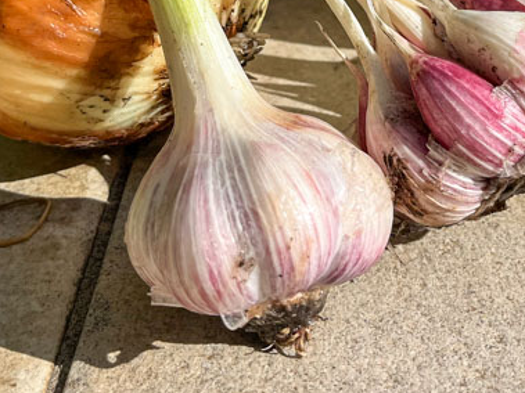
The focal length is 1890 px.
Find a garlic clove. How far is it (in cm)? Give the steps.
Position in the image: (417, 163)
Opposite edges: (369, 89), (461, 222)
Apparent size = sqrt((461 - 369)^2 + (222 - 89)^2) = 162 px
True size ≈ 3.5 cm
Distance from the camera = focal length * true size / apparent size = 1890 * 3.5 / 162 = 40.8 cm
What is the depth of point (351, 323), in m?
0.420
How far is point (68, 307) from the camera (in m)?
0.425
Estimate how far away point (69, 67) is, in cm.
42.7
